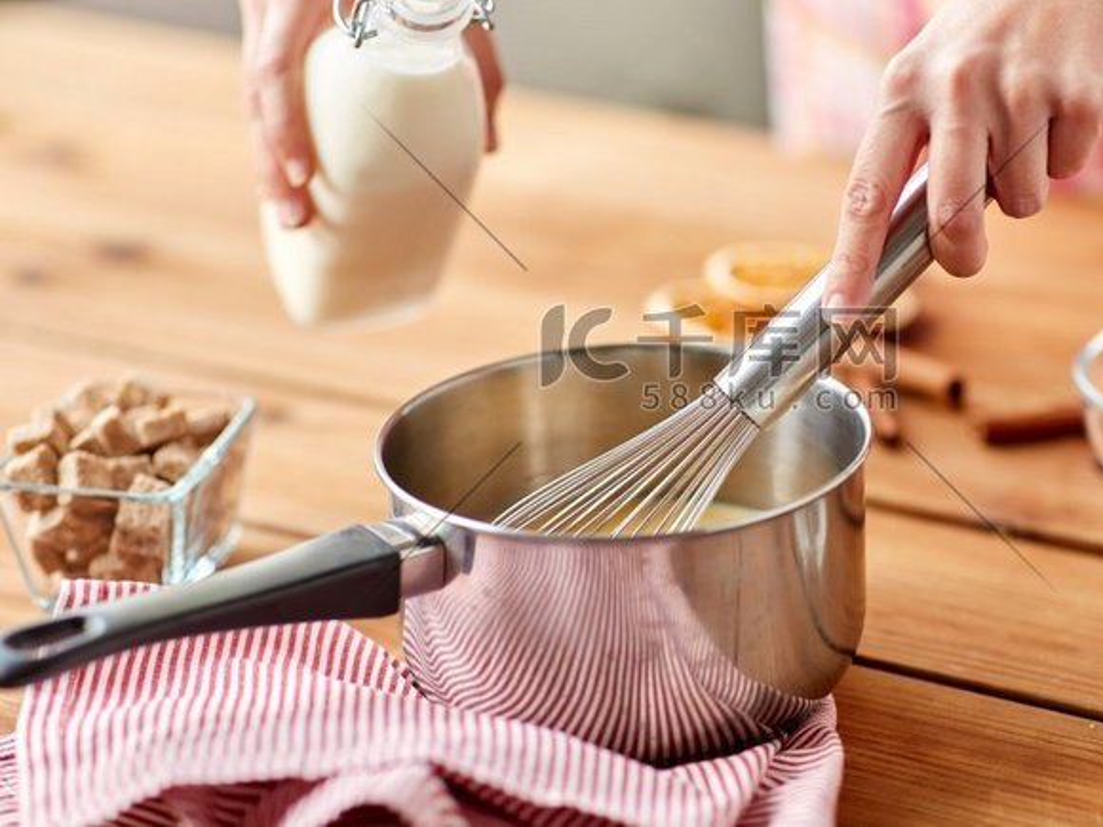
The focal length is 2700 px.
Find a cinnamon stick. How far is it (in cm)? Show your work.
Position in the image: (1031, 424)
Edge pixels: (976, 430), (1083, 419)
Apparent span = √((1083 − 976)² + (430 − 419)²) = 108 px
True span ≈ 4.9 cm
Depth = focal length × true span / apparent span = 2700 × 4.9 / 108 = 122.5 cm
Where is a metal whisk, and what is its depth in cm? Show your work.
Position in the image: (723, 415)
Edge pixels: (541, 533), (925, 236)
Apparent span = √((925 − 541)² + (533 − 236)²) = 485 px
True span ≈ 18.6 cm
Depth = focal length × true span / apparent span = 2700 × 18.6 / 485 = 103.5 cm
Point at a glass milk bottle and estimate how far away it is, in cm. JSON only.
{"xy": [388, 128], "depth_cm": 113.3}
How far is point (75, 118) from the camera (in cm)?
160.9
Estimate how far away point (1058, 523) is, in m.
1.154
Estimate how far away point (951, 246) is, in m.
1.009
